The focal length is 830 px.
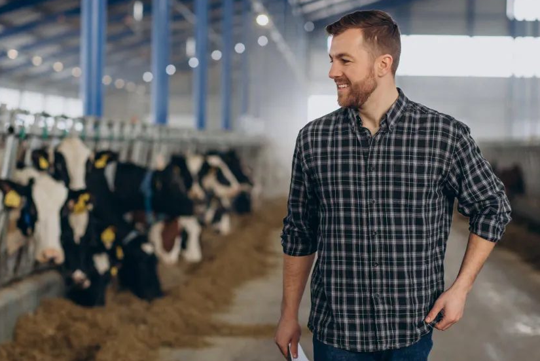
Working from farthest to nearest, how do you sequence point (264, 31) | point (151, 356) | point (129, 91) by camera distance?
1. point (129, 91)
2. point (264, 31)
3. point (151, 356)

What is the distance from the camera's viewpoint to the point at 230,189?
30.1ft

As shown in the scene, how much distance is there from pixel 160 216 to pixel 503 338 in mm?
3150

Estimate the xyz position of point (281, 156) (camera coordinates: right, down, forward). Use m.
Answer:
(0.34, -0.70, 24.01)

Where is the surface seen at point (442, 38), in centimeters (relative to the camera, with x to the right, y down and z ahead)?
(772, -631, 3728)

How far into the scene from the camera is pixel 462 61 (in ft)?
120

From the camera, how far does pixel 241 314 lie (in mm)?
7069

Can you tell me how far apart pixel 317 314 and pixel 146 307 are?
4232mm

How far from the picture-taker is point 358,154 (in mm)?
2525

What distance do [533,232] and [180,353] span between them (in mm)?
8432

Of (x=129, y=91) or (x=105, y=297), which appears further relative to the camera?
(x=129, y=91)

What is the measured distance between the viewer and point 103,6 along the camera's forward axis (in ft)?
28.9

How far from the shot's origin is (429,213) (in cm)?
252

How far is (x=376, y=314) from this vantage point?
246 centimetres

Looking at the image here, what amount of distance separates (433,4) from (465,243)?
26.7 m

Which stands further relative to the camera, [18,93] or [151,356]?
[18,93]

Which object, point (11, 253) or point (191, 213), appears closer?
point (11, 253)

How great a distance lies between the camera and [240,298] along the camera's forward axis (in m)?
7.76

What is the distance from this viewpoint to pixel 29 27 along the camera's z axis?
26.0 metres

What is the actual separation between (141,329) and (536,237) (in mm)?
7723

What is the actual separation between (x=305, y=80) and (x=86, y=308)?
110ft

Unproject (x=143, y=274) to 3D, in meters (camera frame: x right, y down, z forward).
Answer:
(-1.01, 0.75, 6.66)

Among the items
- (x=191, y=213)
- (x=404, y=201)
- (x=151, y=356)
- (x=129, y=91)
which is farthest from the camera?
(x=129, y=91)
